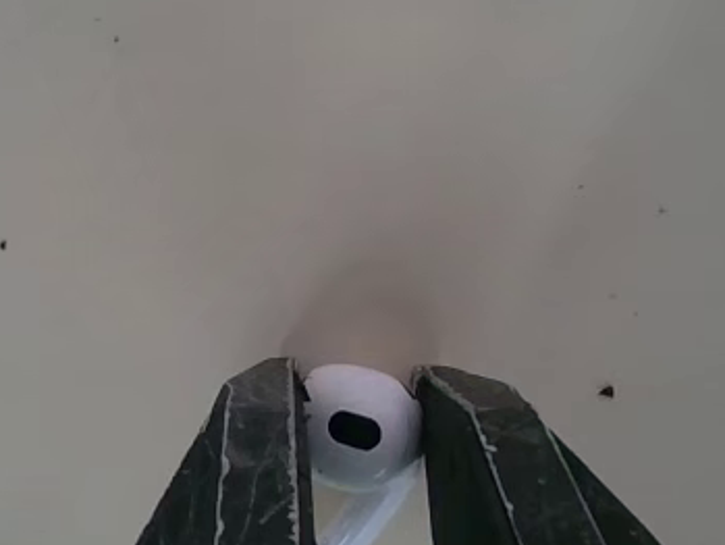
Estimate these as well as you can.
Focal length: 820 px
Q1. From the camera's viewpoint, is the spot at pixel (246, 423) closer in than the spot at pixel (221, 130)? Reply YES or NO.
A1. YES

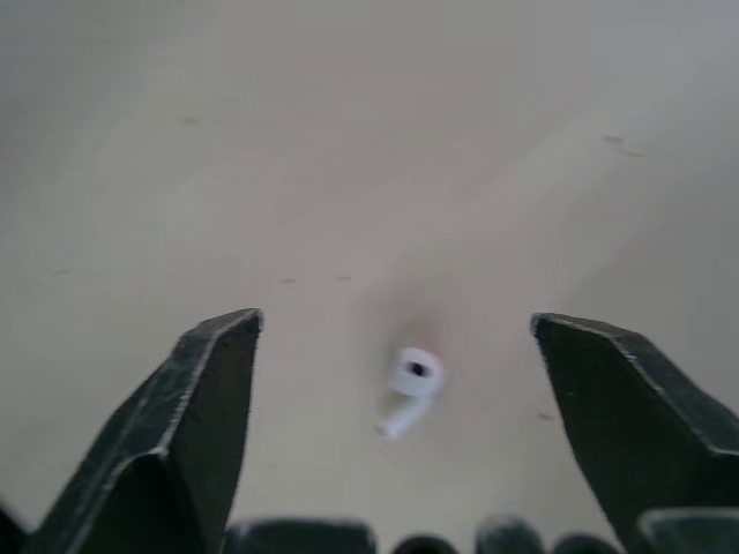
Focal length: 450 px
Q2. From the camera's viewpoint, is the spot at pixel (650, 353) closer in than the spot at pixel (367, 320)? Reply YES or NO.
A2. YES

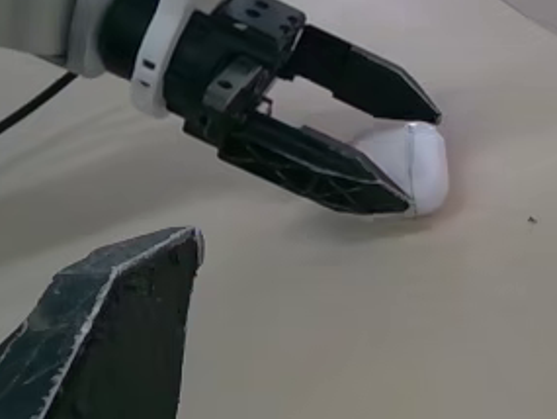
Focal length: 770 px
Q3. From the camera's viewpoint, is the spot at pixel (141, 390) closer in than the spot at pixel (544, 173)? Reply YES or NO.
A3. YES

